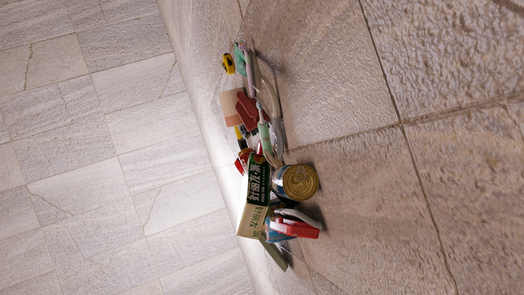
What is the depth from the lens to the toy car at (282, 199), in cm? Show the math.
Edges: (270, 186), (298, 204)
True span across the line of sight ≈ 8.4 cm
Apparent span = √((298 - 270)² + (204 - 186)²) = 33 px
Focal length ≈ 380 px
Distance = focal length × true span / apparent span = 380 × 8.4 / 33 = 96.7 cm
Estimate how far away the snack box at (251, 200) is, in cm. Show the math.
Edges: (260, 155), (250, 238)
True span across the line of sight ≈ 22.4 cm
Apparent span = √((260 - 250)² + (238 - 155)²) = 84 px
Distance = focal length × true span / apparent span = 380 × 22.4 / 84 = 101.3 cm
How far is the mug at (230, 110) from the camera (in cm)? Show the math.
Edges: (231, 89), (231, 127)
True span across the line of sight ≈ 11.4 cm
Apparent span = 127 - 89 = 38 px
Distance = focal length × true span / apparent span = 380 × 11.4 / 38 = 114.0 cm
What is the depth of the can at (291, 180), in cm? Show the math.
Edges: (270, 182), (319, 182)
True span across the line of sight ≈ 10.3 cm
Apparent span = 319 - 270 = 49 px
Distance = focal length × true span / apparent span = 380 × 10.3 / 49 = 79.9 cm
